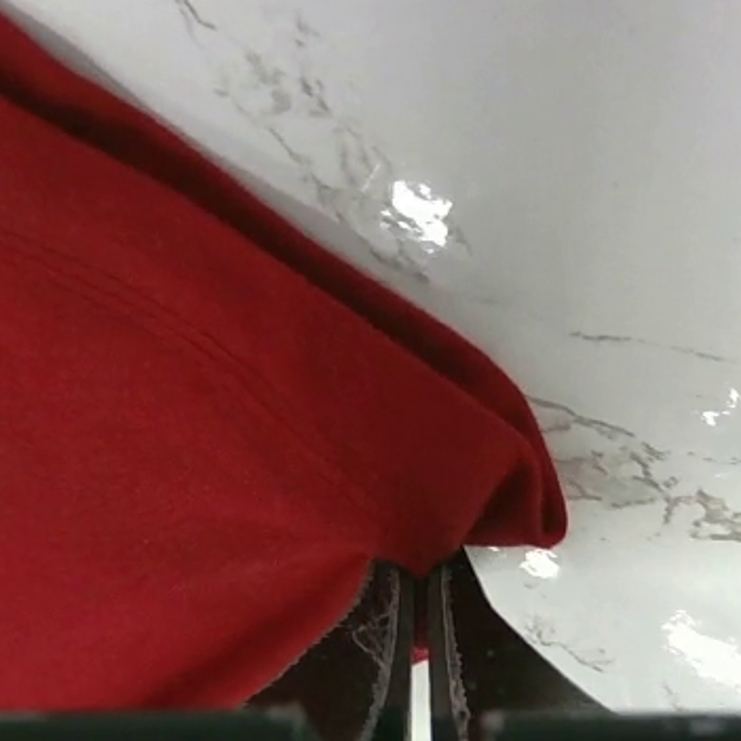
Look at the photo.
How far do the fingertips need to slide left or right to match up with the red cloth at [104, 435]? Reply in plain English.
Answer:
Around 5.5 cm to the left.
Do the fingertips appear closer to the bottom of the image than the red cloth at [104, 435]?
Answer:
Yes.
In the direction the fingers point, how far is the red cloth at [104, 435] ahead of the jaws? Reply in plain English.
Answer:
1.2 cm forward.
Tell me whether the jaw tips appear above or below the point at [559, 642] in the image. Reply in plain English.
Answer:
The jaw tips appear above the point at [559, 642] in the image.
